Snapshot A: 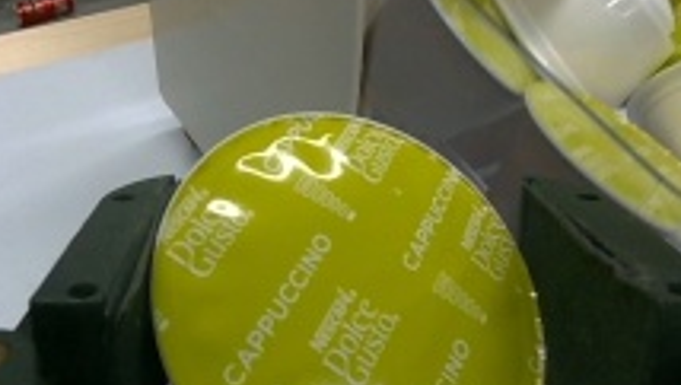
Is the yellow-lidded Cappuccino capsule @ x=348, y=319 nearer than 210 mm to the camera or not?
Yes.
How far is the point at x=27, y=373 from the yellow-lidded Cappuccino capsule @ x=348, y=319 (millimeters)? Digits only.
37
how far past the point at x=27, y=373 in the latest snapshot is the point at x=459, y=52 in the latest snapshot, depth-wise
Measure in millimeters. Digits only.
88
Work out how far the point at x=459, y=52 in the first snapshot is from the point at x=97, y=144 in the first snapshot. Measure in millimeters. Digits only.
237
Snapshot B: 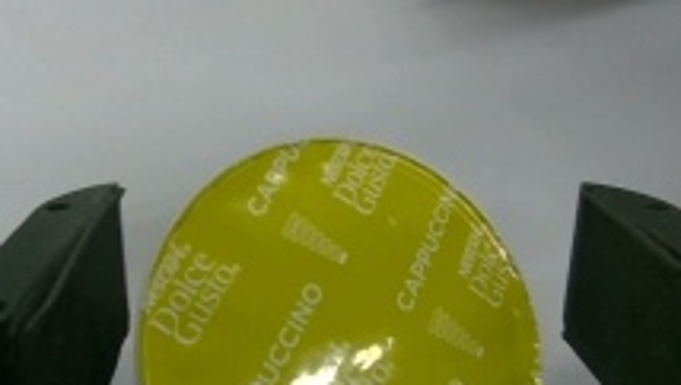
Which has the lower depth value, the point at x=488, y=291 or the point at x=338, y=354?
point at x=338, y=354
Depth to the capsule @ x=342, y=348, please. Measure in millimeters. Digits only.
72
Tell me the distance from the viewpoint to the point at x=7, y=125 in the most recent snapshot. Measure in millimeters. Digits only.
142
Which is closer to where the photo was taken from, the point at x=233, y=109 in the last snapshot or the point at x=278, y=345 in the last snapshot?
point at x=278, y=345 in the last snapshot
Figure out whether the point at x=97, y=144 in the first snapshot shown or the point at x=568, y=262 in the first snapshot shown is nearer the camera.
point at x=568, y=262 in the first snapshot shown
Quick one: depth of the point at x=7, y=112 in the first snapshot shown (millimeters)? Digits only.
349
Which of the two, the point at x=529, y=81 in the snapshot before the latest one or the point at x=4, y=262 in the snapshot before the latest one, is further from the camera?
point at x=4, y=262 in the snapshot before the latest one
